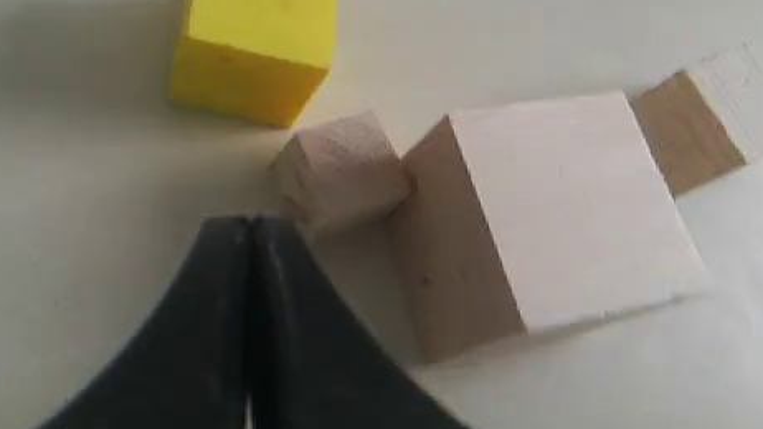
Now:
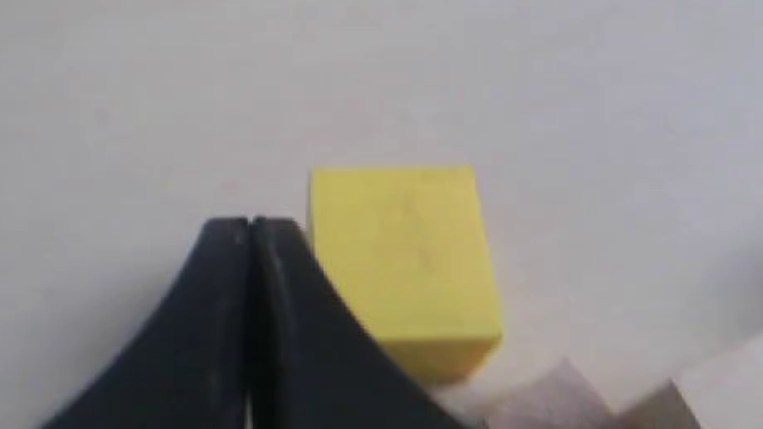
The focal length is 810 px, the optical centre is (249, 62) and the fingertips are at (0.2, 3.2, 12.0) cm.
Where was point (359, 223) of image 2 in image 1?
out of view
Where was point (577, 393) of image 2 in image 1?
[372, 133]
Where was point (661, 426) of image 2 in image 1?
[429, 158]
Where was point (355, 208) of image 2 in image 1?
out of view
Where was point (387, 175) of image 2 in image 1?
out of view
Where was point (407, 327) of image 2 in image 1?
[252, 44]
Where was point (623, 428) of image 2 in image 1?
[400, 164]
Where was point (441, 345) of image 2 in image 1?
[277, 69]
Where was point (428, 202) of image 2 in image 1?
out of view
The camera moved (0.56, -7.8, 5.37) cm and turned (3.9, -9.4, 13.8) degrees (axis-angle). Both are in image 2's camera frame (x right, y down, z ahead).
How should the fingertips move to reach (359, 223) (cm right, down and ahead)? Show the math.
In image 1: out of view, so can't triangulate
Depth by eye ~ 28.2 cm
Right of the camera = (x - centre x) * depth / focal length = (359 - 249) * 28.2 / 810 = 3.8 cm
Down from the camera = (y - centre y) * depth / focal length = (223 - 62) * 28.2 / 810 = 5.6 cm
From the fingertips = (right, down, depth) - fingertips = (3.8, 5.6, 28.2) - (0.2, 3.2, 12.0) = (3.6, 2.4, 16.2) cm
Is that point where the fingertips would close? no
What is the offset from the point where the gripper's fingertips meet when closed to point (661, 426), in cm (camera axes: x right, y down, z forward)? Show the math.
In image 1: (429, 158)
Lens distortion: small
Corrected for the turn = (429, 158) rotated by (-3.9, 9.4, -13.8) degrees = (602, 155)
Disparity in y = 155 - 426 = -271 px
Pixels from centre = 155 - 62 = 93 px
Depth = (focal length * move down - pixels from centre * move ahead) / disparity = (810 * (-7.8) - 93 * 5.37) / (-271) = (-6318 - 499.41) / (-271) = -6817.41 / (-271) = 25.2 cm
Right of the camera ~ 12.6 cm
Down from the camera ~ 11.2 cm
From the fingertips = (right, down, depth) - fingertips = (12.6, 11.2, 25.2) - (0.2, 3.2, 12.0) = (12.4, 8.0, 13.2) cm
Is that point where the fingertips would close? no
